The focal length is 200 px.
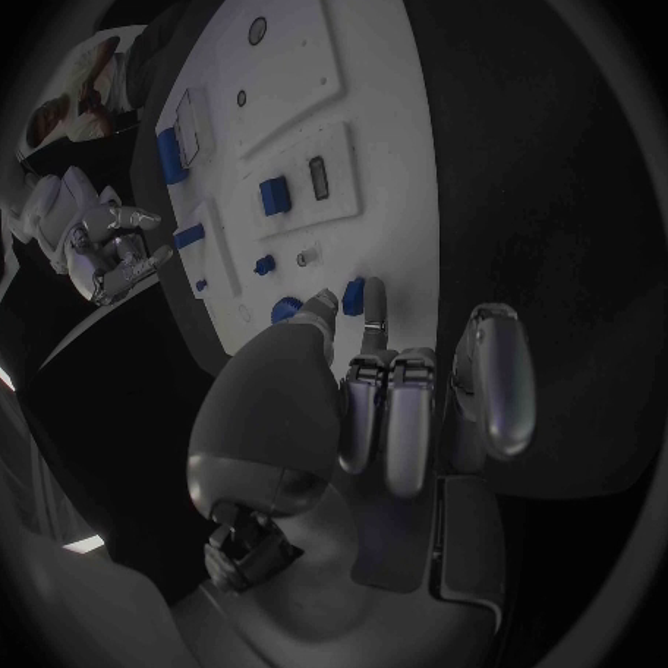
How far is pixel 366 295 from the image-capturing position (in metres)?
0.133

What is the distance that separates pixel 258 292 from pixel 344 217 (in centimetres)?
13.9

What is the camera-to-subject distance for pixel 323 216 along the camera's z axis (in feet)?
0.449

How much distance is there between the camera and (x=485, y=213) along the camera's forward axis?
9.4 cm

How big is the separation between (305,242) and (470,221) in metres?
0.129

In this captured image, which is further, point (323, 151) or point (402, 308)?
point (402, 308)

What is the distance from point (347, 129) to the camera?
0.103m

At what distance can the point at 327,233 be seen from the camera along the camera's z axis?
151mm

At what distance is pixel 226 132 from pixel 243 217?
0.079 m

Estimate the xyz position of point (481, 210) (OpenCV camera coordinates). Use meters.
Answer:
(0.093, -0.062, 0.095)

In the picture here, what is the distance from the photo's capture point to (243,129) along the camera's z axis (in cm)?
12.8

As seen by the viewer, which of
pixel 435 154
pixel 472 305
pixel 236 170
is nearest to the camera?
pixel 435 154

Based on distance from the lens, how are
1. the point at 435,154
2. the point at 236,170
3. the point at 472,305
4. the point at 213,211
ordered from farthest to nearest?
the point at 213,211
the point at 236,170
the point at 472,305
the point at 435,154

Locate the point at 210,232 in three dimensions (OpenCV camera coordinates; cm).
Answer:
(-15.3, -10.1, 20.7)

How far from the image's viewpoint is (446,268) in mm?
124

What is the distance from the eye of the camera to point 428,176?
98 millimetres

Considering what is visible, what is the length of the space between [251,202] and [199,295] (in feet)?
0.688

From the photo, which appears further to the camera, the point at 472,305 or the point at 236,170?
the point at 236,170

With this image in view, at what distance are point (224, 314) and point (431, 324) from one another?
30.4cm

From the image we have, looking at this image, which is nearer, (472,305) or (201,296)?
(472,305)

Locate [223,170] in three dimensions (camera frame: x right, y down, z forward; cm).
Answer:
(-12.1, -14.2, 16.9)

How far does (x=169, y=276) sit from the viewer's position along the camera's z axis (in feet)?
1.363
